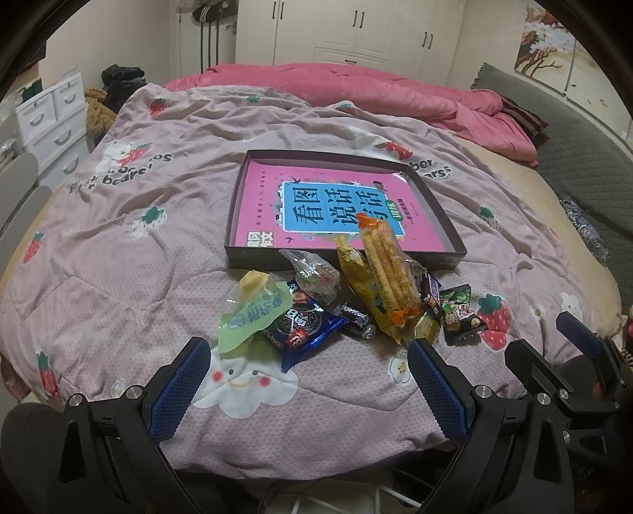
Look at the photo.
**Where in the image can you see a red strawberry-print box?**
This photo doesn't show any red strawberry-print box.

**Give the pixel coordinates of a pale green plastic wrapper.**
253,316

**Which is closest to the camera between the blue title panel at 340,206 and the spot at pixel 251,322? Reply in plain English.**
Between the blue title panel at 340,206 and the spot at pixel 251,322, the one closer to the camera is the spot at pixel 251,322.

